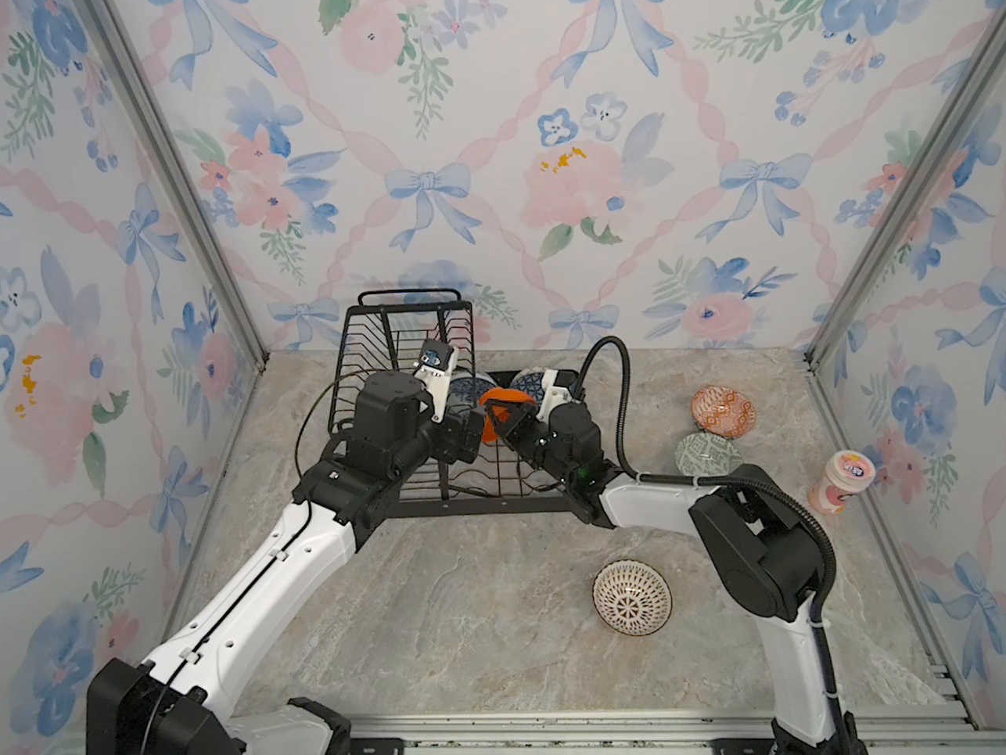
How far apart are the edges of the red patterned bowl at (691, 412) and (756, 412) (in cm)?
11.5
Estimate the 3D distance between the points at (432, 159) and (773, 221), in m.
0.596
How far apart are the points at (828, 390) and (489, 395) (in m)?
0.753
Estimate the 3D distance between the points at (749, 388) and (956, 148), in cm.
49.1
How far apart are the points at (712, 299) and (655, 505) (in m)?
0.634
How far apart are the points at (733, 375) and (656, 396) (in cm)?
17.4
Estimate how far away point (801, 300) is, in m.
1.152
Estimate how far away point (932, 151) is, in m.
0.890
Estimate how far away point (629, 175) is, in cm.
96.3
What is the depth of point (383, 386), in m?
0.580
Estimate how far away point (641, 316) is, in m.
1.197
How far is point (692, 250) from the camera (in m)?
1.069
